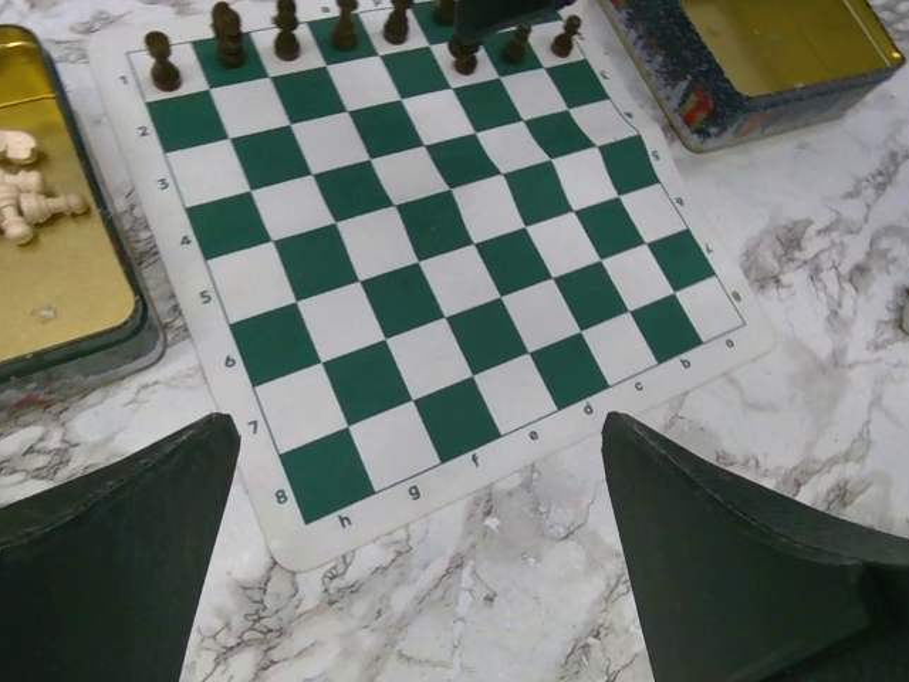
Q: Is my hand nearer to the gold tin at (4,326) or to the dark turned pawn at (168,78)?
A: My pick is the gold tin.
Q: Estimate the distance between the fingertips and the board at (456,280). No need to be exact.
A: That's about 220 mm.
